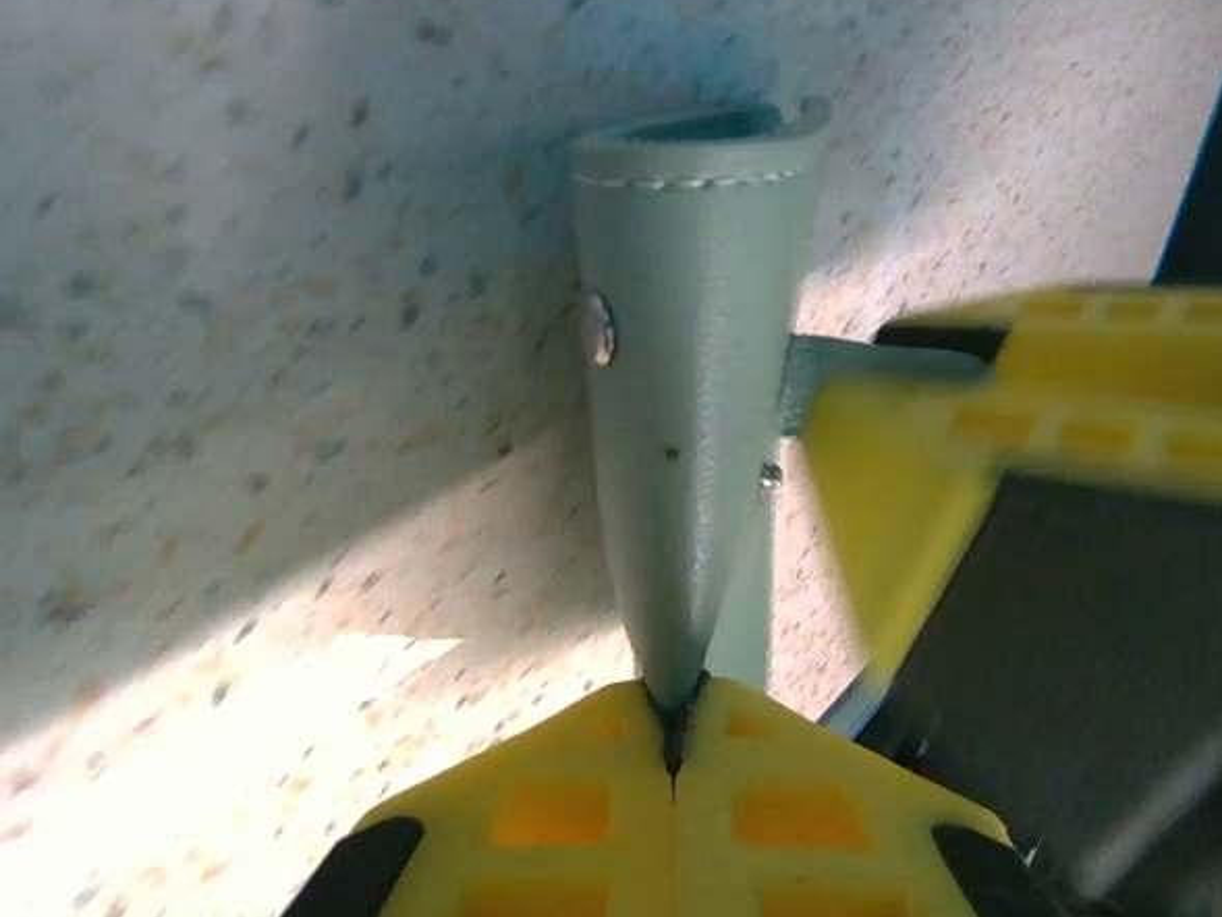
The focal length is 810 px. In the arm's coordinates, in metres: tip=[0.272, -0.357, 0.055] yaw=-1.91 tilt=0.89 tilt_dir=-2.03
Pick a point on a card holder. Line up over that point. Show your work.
Card holder: at (685, 374)
Going straight down, the gripper lands at: (446, 572)
Gap right in the picture ≈ 0.006 m
Gap up in the picture ≈ 0.043 m
Picture right, in the arm's axes = (cos(yaw), sin(yaw)) = (cos(-1.91), sin(-1.91)) = (-0.333, -0.943)
Picture up, in the arm's axes = (-sin(yaw), cos(yaw)) = (0.943, -0.333)
Move = gap right × picture right + gap up × picture up = 0.006 × (-0.333, -0.943) + 0.043 × (0.943, -0.333) = (0.039, -0.020) m
Goal = tip + move = (0.272, -0.357) + (0.039, -0.020) = (0.311, -0.377) m
Distance to move = √(0.039² + (-0.020)²) = 0.044 m
Lined up to begin with (within 0.02 m)? 0.044 ≥ 0.02, so no
